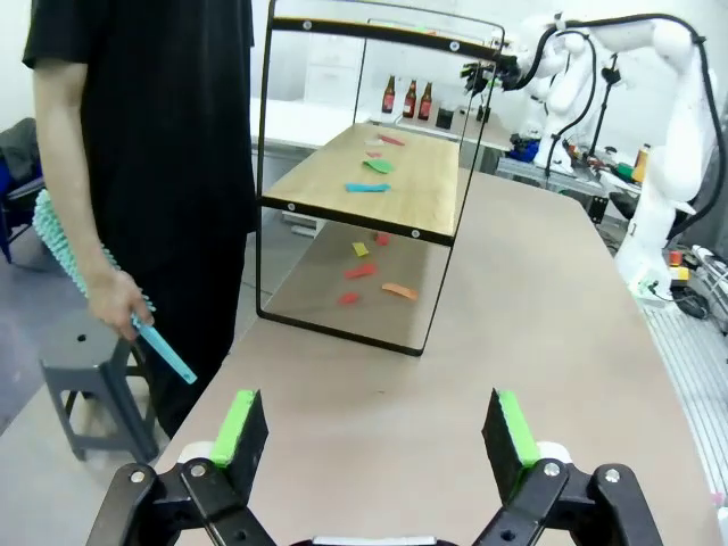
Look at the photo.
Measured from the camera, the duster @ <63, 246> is 465 millimetres away.
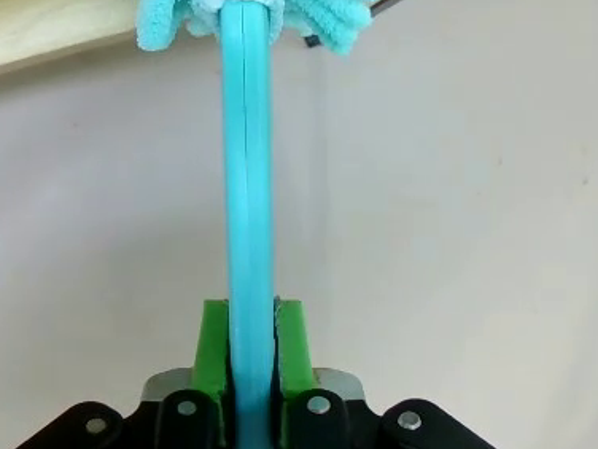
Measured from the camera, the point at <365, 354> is 381 millimetres away.
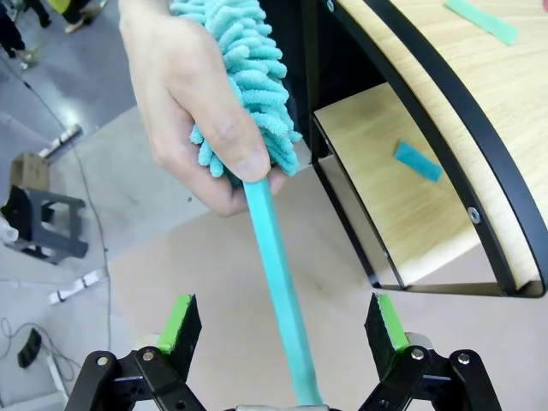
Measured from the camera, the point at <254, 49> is 154 millimetres away.
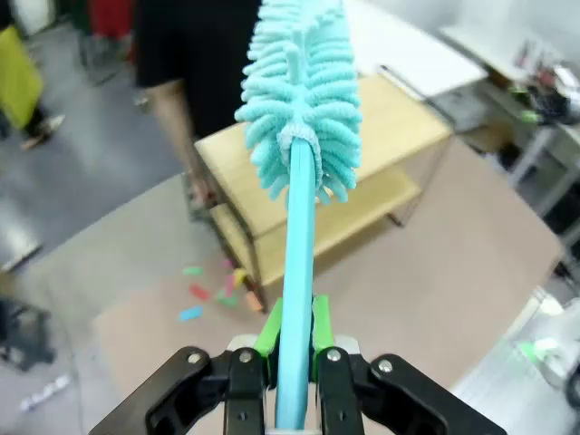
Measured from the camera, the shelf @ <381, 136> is 509 millimetres away.
